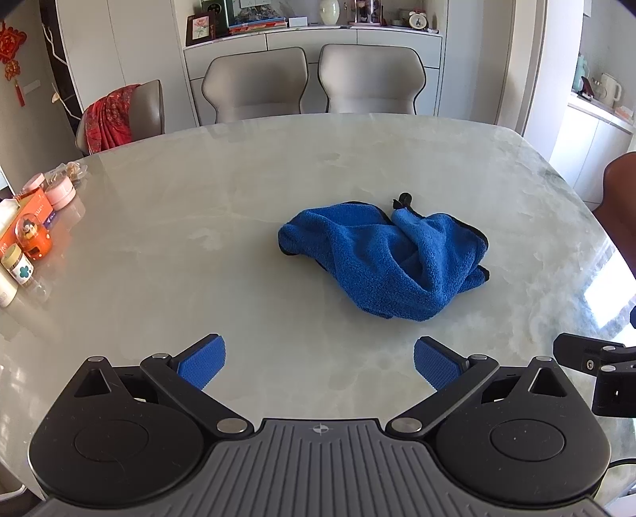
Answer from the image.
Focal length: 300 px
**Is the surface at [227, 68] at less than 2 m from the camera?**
yes

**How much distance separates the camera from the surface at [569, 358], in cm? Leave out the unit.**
12.1

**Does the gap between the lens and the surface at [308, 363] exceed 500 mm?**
no

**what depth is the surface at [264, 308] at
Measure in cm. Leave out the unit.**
32.8

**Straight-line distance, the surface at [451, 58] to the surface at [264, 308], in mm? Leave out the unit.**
1527

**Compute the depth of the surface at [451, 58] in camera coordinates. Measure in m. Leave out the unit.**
1.114

